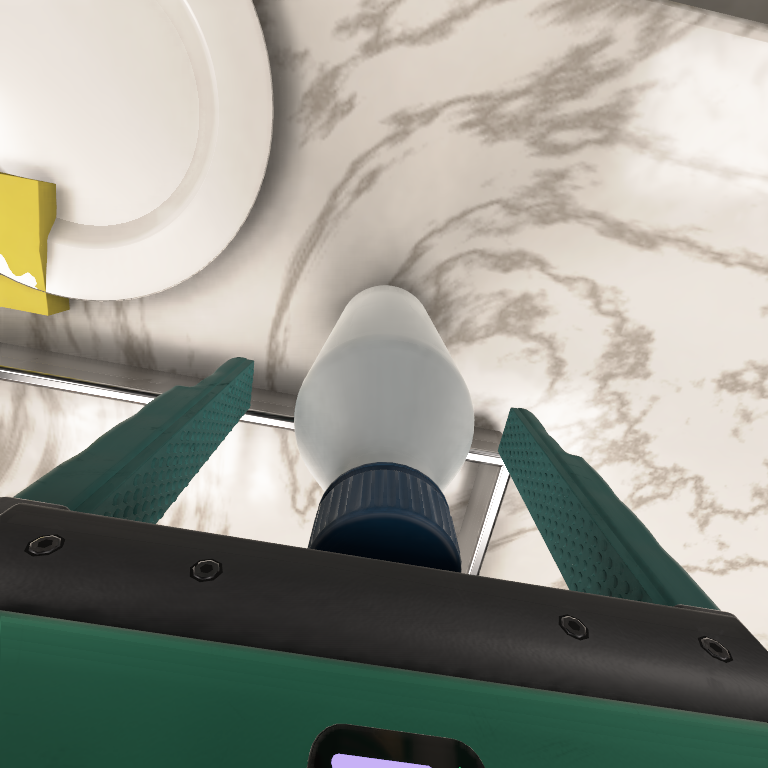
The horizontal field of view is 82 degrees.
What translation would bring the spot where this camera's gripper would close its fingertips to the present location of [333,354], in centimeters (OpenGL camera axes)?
(-1.6, 2.1, 5.1)

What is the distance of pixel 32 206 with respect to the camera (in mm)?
289

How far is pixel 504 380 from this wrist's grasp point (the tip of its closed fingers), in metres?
0.176

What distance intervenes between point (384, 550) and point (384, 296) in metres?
0.192

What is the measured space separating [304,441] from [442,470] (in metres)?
0.049

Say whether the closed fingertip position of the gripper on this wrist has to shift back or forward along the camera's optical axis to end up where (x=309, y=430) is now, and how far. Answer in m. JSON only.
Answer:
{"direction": "back", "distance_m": 0.062}

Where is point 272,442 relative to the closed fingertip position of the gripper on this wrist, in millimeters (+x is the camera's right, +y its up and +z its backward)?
(-93, -39, -163)

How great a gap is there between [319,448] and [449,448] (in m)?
0.041

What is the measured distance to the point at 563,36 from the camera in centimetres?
27.9

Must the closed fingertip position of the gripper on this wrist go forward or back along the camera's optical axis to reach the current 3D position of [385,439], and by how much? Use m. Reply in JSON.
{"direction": "back", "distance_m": 0.086}

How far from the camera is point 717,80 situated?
286 millimetres

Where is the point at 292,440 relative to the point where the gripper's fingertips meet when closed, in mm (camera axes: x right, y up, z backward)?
(-76, -37, -162)

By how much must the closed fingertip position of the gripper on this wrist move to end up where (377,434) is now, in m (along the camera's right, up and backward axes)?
(0.000, -0.003, 0.085)

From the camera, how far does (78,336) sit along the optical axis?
1.122 feet

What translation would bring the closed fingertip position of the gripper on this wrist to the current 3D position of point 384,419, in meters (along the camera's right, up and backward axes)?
(0.002, 0.001, 0.081)

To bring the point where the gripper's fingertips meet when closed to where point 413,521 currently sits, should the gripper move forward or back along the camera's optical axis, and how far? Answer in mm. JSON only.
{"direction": "back", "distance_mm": 119}

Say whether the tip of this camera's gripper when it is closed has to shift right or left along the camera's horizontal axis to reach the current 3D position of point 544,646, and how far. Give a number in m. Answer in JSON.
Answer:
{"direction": "right", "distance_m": 0.026}

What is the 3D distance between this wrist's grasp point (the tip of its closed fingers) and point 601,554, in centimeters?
11.4

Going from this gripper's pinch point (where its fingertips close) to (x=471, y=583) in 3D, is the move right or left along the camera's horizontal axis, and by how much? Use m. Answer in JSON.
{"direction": "right", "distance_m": 0.017}

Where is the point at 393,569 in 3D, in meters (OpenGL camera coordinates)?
(0.002, -0.032, -0.075)
